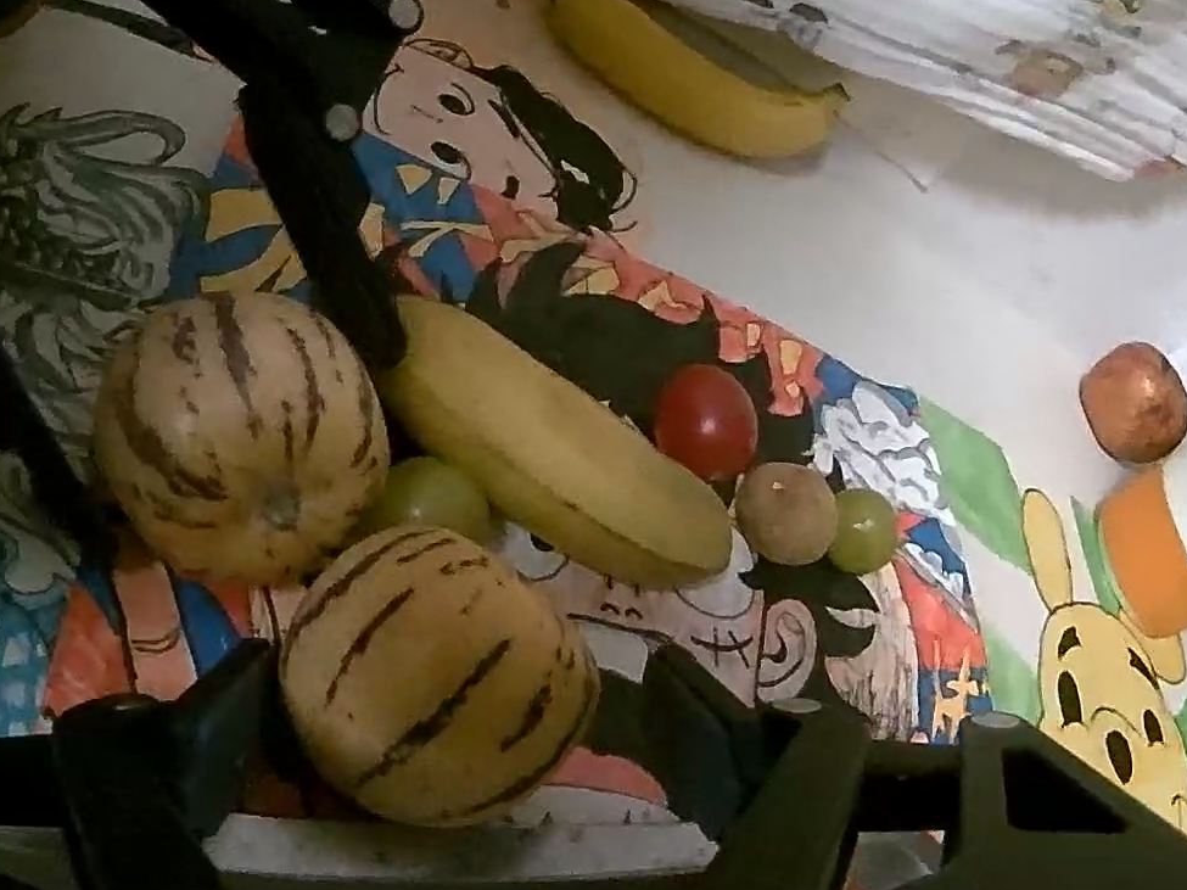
Suppose a bug flipped the camera feed horizontally. Would the banana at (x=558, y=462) then show up to the right or left of the brown round fruit at (x=788, y=511)?
Right
To move the view from the brown round fruit at (x=788, y=511) over to the banana, should the frame pan right or left?
Left
